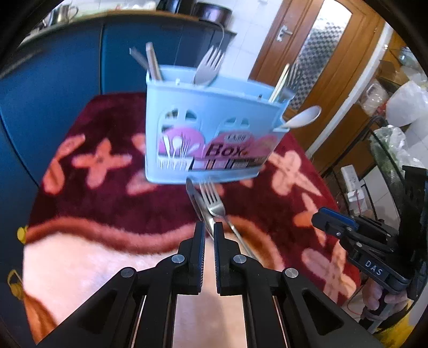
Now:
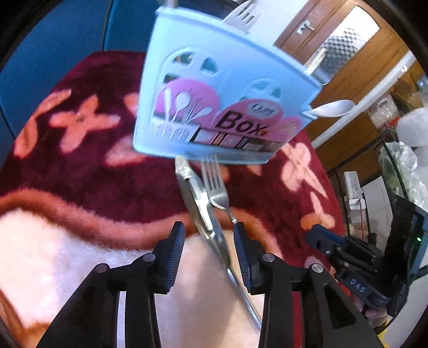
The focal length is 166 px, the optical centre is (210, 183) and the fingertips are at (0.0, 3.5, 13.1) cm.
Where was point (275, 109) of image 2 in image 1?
[246, 135]
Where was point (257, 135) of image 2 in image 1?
[240, 156]
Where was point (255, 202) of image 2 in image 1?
[248, 209]
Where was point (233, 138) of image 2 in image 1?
[221, 162]
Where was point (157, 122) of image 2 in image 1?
[161, 159]
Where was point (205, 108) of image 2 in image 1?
[194, 144]
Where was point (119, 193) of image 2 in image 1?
[140, 213]
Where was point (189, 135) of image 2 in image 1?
[187, 165]
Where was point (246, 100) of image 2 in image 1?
[222, 133]
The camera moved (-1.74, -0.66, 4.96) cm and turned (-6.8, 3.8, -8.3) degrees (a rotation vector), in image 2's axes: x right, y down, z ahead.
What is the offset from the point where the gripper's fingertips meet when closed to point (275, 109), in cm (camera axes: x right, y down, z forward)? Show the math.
Match in image 1: (246, 135)
Lens distortion: too large to triangulate
Estimated depth ≈ 13.1 cm
Right of the camera ≈ 5.9 cm
Down from the camera ≈ -6.7 cm
Offset = (right, down, depth) − fingertips = (5.9, -6.7, 13.1) − (0.0, 3.5, 13.1) = (5.9, -10.2, 0.0) cm
Between the fingers? no
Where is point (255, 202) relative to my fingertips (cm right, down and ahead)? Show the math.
Match in image 1: (248, 209)
Lens distortion: small
Corrected for the turn = (248, 209) rotated by (6.8, -3.8, 8.3) degrees = (234, 193)
Disparity in x = 234 − 255 = -21 px
Pixels from centre = 234 − 210 = 24 px
Depth = (focal length × move right − pixels from centre × move ahead) ÷ disparity = (166 × (-1.74) − 24 × 4.96) ÷ (-21) = (-288.84 − 119.04) ÷ (-21) = -407.88 ÷ (-21) = 19.4 cm
Right of the camera ≈ 5.4 cm
Down from the camera ≈ 2.3 cm
Offset = (right, down, depth) − fingertips = (5.4, 2.3, 19.4) − (0.0, 3.5, 13.1) = (5.4, -1.2, 6.3) cm
Between the fingers? no
